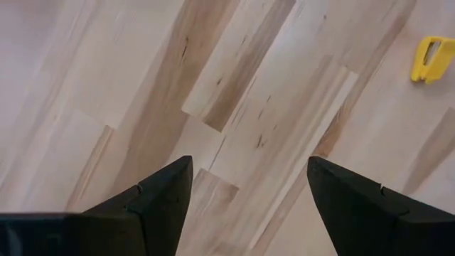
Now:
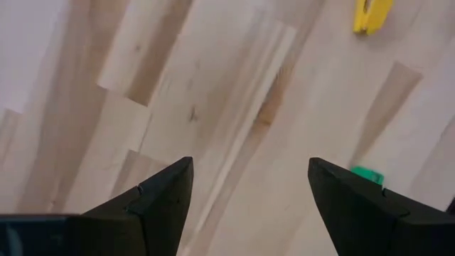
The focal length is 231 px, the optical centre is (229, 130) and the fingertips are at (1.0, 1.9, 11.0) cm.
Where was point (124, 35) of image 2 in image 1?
[209, 70]
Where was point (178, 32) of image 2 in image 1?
[254, 70]
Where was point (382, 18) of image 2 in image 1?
[442, 71]
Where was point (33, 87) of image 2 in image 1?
[129, 108]
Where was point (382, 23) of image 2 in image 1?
[441, 75]
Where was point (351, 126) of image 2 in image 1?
[402, 165]
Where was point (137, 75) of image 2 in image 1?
[216, 104]
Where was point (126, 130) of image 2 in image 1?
[200, 151]
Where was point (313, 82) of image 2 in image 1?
[370, 122]
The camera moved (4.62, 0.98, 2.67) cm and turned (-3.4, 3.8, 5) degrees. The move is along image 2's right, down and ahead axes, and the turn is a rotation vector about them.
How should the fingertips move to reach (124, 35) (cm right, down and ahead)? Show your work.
In image 1: (209, 70)
Lens distortion: small
Corrected for the turn = (209, 70) rotated by (3.4, -3.8, -5) degrees = (187, 57)
Disparity in x = 187 - 124 = 63 px
Pixels from centre = 187 - 229 = -42 px
Depth = (focal length * move right - pixels from centre * move ahead) / disparity = (231 * 4.62 - (-42) * 2.67) / 63 = (1067.22 - (-112.14)) / 63 = 1179.36 / 63 = 18.7 cm
Right of the camera = (x - centre x) * depth / focal length = (124 - 229) * 18.7 / 231 = -8.5 cm
Down from the camera = (y - centre y) * depth / focal length = (35 - 130) * 18.7 / 231 = -7.7 cm
Offset = (right, down, depth) - fingertips = (-8.5, -7.7, 18.7) - (1.0, 1.9, 11.0) = (-9.5, -9.6, 7.7) cm
Would the fingertips close on that exact spot? no
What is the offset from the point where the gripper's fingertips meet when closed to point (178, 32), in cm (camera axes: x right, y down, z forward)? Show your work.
In image 1: (254, 70)
Lens distortion: small
Corrected for the turn = (254, 70) rotated by (3.4, -3.8, -5) degrees = (233, 54)
Disparity in x = 233 - 178 = 55 px
Pixels from centre = 233 - 229 = 4 px
Depth = (focal length * move right - pixels from centre * move ahead) / disparity = (231 * 4.62 - 4 * 2.67) / 55 = (1067.22 - 10.68) / 55 = 1056.54 / 55 = 19.2 cm
Right of the camera = (x - centre x) * depth / focal length = (178 - 229) * 19.2 / 231 = -4.2 cm
Down from the camera = (y - centre y) * depth / focal length = (32 - 130) * 19.2 / 231 = -8.1 cm
Offset = (right, down, depth) - fingertips = (-4.2, -8.1, 19.2) - (1.0, 1.9, 11.0) = (-5.2, -10.0, 8.2) cm
Would the fingertips close on that exact spot? no
